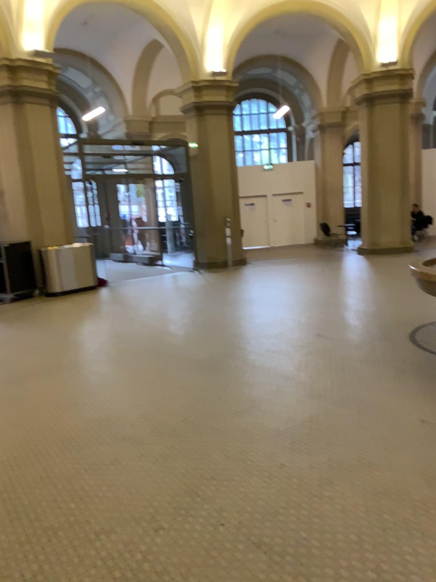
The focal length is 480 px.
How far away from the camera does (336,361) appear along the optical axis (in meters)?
4.55

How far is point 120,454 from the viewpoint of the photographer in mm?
3070

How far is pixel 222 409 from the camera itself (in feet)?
12.1

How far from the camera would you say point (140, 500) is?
257cm

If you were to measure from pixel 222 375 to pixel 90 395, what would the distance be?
1184 mm

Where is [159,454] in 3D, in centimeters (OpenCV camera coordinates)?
(-38, 104, 304)

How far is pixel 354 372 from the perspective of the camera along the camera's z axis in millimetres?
4219

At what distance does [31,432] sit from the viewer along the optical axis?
3.49m

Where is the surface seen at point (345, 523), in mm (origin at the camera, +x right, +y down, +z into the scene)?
(600, 1109, 2285)

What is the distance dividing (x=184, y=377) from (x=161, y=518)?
2068mm

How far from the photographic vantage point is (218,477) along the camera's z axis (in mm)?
2738

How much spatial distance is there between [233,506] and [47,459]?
52.1 inches

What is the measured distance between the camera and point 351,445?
9.80 feet

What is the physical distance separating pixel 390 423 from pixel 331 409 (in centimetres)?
44

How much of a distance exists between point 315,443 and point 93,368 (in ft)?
8.57

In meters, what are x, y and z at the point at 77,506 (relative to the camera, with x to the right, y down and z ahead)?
(-0.75, 1.16, 2.56)

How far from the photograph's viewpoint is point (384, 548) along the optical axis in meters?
2.10
